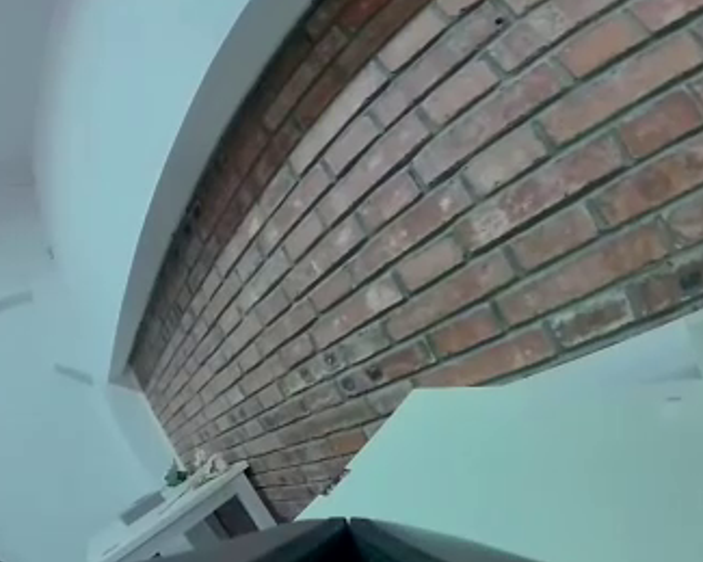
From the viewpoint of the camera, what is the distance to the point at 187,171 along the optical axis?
694 mm

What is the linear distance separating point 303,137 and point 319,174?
7.9 centimetres

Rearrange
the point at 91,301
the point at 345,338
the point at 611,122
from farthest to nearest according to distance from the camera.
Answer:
1. the point at 91,301
2. the point at 345,338
3. the point at 611,122

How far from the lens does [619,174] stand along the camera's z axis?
329mm

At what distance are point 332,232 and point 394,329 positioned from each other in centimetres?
20.5

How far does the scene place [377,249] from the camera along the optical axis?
0.54 meters

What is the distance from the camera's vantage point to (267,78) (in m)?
0.62

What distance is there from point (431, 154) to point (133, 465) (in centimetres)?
187.0

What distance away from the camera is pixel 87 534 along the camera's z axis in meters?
1.05

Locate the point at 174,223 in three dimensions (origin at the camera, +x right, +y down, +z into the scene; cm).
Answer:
(-46.4, -16.6, 82.6)

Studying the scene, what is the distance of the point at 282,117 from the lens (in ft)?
2.03

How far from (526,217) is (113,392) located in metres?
1.96

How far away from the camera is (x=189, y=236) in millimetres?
893

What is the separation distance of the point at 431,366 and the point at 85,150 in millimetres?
1191

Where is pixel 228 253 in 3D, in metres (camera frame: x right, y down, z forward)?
(-0.301, -0.073, 0.794)

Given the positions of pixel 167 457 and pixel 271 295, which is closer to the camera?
pixel 271 295

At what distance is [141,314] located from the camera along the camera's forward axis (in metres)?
1.15

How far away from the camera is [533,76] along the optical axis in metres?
0.37

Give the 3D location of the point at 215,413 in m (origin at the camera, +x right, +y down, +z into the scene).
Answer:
(-0.486, 0.450, 1.032)

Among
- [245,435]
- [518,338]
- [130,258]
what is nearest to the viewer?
[518,338]

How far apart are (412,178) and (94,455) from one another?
1.90m

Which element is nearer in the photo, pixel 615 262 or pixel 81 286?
pixel 615 262

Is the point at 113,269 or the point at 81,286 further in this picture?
the point at 81,286
